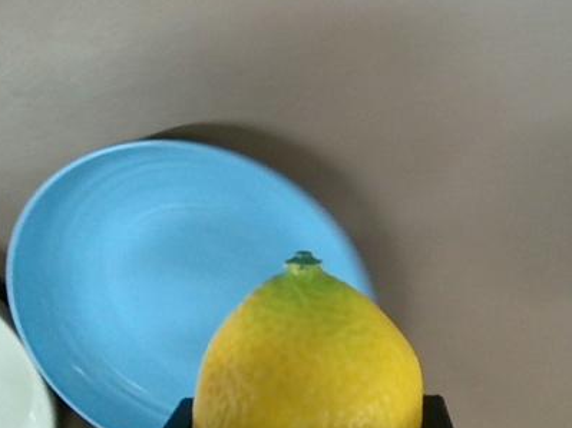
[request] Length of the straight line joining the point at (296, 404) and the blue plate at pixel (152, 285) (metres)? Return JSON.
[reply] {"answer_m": 0.22}
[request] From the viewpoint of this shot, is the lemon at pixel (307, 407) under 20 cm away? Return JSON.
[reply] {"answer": true}
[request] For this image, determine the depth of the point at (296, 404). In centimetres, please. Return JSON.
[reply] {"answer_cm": 13}
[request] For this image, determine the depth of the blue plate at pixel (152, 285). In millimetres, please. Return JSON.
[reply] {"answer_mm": 335}
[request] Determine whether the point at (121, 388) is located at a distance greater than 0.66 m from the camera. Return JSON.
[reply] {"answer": false}
